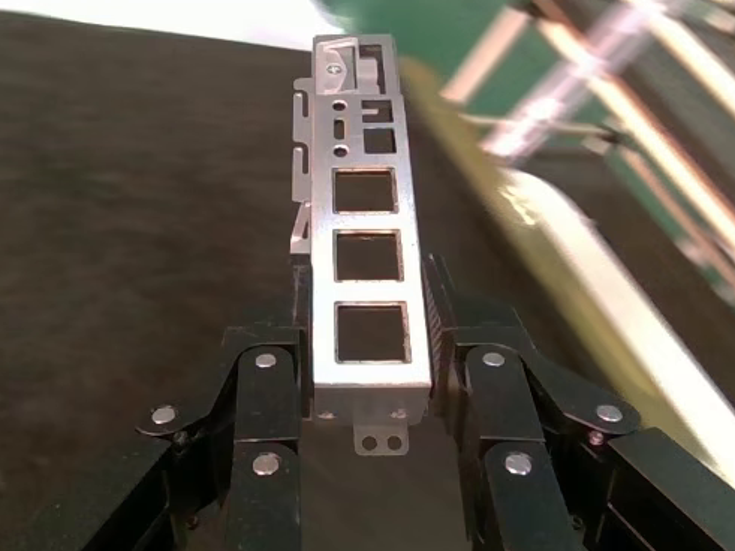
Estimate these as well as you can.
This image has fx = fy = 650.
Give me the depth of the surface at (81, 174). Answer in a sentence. The surface at (81, 174) sits about 27.5cm away.
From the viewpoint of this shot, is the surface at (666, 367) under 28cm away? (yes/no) no
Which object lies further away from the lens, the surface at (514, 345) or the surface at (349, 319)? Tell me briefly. Probably the surface at (349, 319).
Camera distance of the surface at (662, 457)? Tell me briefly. 9.8cm from the camera.
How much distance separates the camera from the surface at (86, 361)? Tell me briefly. Roughly 22.2cm from the viewpoint.
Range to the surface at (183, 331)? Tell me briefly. 25.1cm, roughly.
